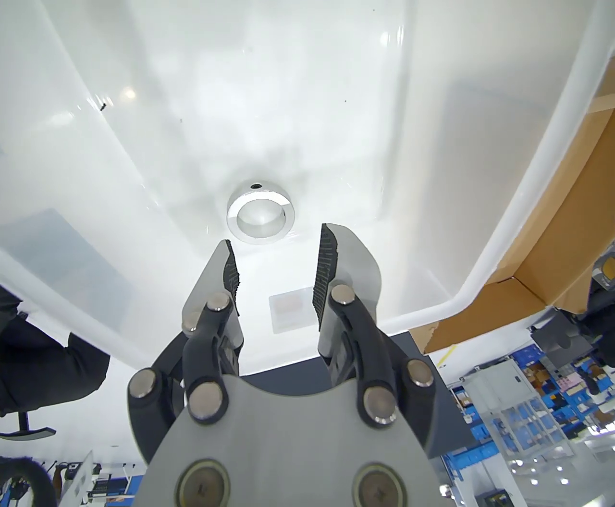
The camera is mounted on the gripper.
Prompt: Tell me how wide the metal flanged bushing located at (259, 210) is.
Response: Just about 4.9 cm.

Prompt: What depth does the camera see the metal flanged bushing located at (259, 210) at?
Response: Depth: 17.4 cm.

